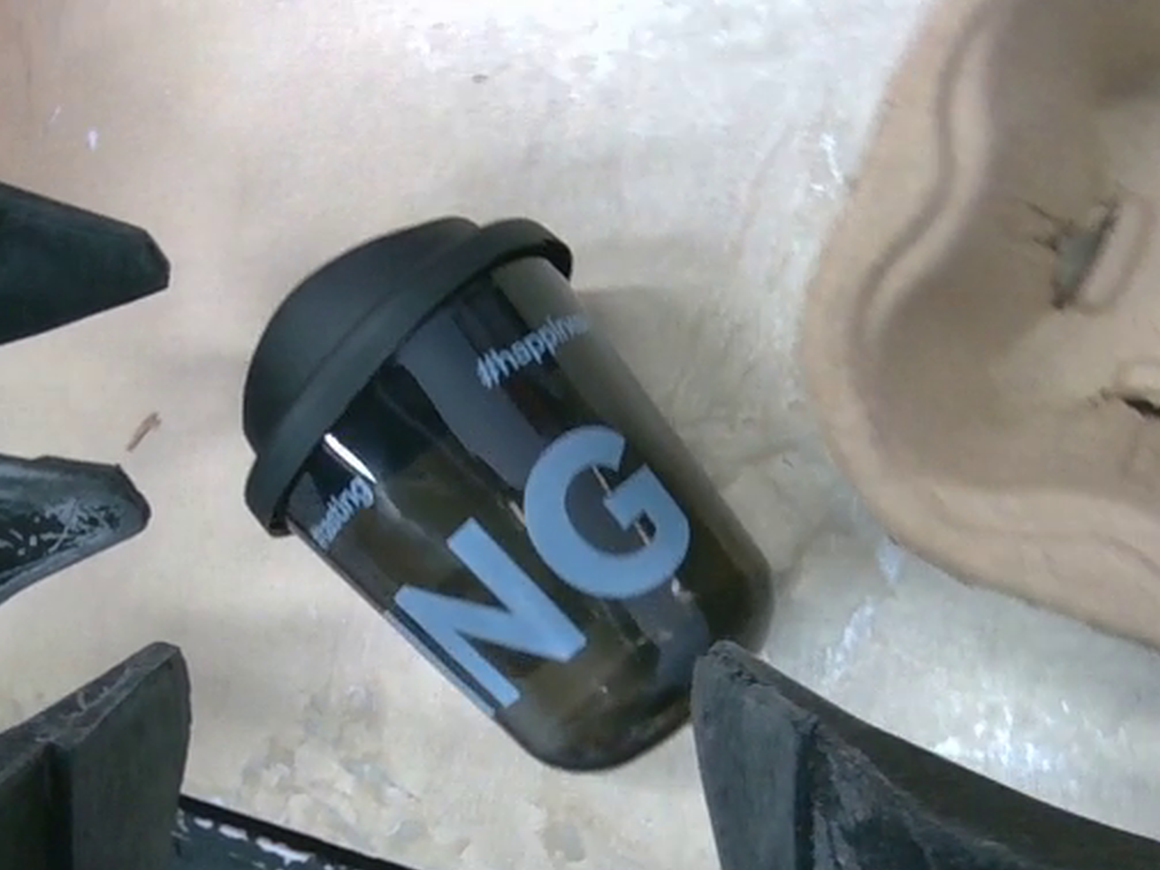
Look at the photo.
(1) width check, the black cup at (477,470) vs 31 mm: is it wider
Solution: yes
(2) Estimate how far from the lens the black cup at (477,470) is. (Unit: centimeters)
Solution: The black cup at (477,470) sits about 18.3 cm away.
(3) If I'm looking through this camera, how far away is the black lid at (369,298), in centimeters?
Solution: 18.5 cm, roughly.
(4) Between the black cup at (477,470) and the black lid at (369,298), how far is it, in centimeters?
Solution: Around 3.8 cm.
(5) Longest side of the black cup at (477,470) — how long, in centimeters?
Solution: around 11.1 cm
